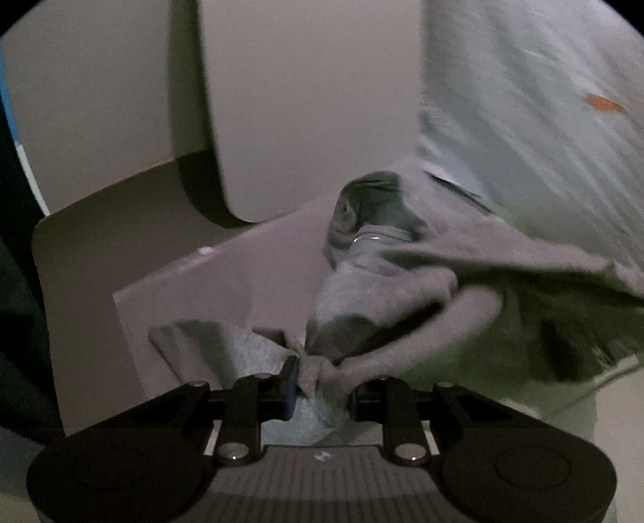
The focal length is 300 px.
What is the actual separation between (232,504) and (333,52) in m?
0.443

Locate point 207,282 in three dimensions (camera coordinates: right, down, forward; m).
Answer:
(-0.128, -0.015, 0.328)

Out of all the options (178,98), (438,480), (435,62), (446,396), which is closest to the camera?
(438,480)

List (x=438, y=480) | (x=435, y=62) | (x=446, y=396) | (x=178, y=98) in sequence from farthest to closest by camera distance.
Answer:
(x=435, y=62) > (x=178, y=98) > (x=446, y=396) > (x=438, y=480)

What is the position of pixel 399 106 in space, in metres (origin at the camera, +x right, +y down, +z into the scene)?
(0.133, -0.311, 0.412)

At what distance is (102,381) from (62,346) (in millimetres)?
85

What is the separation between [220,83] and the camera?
0.858 feet

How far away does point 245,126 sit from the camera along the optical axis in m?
0.310

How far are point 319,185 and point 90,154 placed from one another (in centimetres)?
32.9

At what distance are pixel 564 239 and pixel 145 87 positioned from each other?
2.108ft

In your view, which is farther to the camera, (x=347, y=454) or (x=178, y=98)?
(x=178, y=98)

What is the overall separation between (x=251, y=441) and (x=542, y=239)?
1.765 feet

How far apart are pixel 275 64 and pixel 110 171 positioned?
0.251 metres

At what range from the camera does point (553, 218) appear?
36.2 centimetres

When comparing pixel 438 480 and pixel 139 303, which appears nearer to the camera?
pixel 438 480

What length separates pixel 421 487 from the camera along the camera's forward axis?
0.048m

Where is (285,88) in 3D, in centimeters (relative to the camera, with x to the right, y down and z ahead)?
(-4.2, -25.5, 30.4)

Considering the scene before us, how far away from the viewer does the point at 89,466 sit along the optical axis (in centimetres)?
4.4

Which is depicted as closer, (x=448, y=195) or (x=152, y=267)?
(x=152, y=267)

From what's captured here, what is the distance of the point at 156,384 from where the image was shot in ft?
0.829

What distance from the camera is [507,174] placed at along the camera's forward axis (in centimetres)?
39.4

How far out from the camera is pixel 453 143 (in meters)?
0.441

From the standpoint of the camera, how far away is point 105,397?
0.774 feet
